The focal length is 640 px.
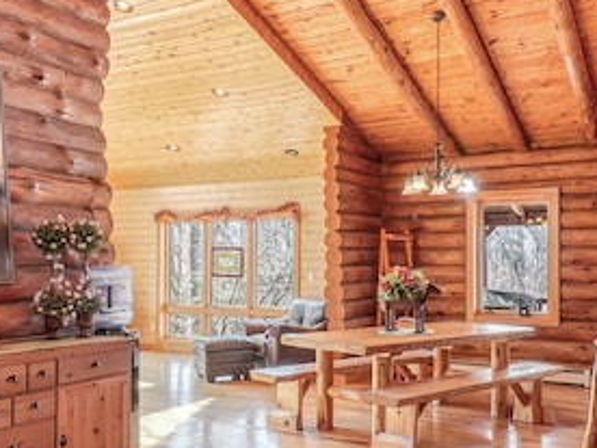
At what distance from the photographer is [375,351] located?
4686mm

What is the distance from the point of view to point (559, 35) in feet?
18.1

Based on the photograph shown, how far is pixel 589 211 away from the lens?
7.13m

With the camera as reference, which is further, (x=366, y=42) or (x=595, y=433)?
(x=366, y=42)

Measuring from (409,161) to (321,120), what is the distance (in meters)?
1.24

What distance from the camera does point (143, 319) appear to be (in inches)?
434

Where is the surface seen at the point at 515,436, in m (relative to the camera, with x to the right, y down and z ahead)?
(1.74, 1.69, 4.80)

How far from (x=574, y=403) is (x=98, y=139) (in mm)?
4887

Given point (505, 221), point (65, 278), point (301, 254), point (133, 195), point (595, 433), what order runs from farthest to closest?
point (133, 195) → point (301, 254) → point (505, 221) → point (65, 278) → point (595, 433)

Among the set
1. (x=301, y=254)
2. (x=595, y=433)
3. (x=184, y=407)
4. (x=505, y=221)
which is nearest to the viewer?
(x=595, y=433)

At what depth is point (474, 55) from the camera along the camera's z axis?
20.0 ft

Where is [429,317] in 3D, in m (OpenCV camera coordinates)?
(1.70, 1.21, 8.04)

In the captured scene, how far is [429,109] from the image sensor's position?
7126 mm

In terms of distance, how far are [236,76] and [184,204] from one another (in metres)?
3.66

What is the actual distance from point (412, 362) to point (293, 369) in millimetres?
1409

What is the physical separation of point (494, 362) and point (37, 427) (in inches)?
147

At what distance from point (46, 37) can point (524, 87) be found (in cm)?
456

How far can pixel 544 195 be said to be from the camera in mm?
7400

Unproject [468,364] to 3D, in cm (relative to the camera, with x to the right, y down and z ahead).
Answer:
(207, 171, 745)

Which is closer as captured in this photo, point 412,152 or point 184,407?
point 184,407

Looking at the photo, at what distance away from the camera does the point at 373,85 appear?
7.20 m

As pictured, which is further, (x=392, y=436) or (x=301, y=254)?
(x=301, y=254)

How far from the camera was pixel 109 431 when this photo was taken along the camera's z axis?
3.64 metres
